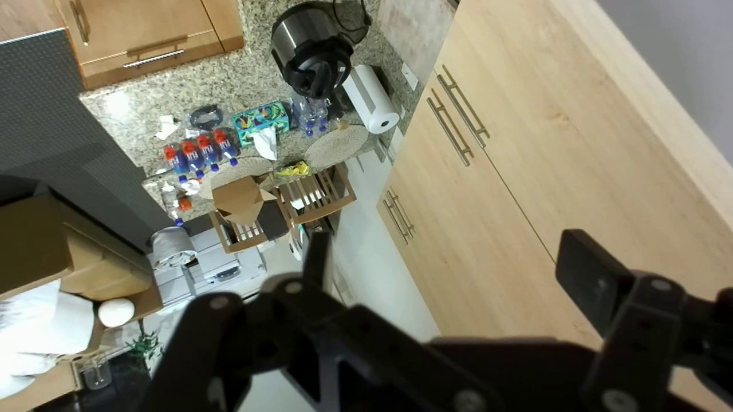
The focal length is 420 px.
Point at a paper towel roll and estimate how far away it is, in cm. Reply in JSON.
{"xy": [369, 98], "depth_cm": 178.6}
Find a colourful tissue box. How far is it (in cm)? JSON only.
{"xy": [260, 119], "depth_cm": 179.0}
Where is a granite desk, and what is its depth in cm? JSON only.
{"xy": [229, 75], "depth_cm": 155.4}
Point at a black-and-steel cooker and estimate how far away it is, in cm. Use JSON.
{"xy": [311, 52], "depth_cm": 133.5}
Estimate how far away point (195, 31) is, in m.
1.492
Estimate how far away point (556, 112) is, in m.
0.691
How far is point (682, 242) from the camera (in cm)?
58.4
